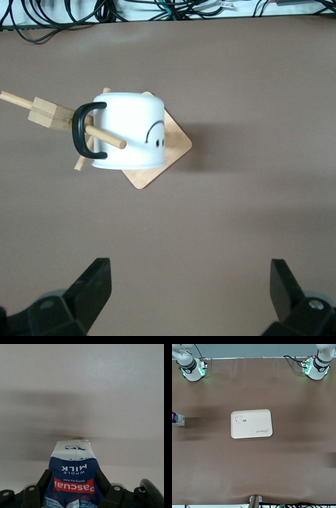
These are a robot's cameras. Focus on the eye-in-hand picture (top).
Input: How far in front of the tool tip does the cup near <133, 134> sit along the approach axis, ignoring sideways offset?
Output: 15.4 cm.
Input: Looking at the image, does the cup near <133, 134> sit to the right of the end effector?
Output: No.
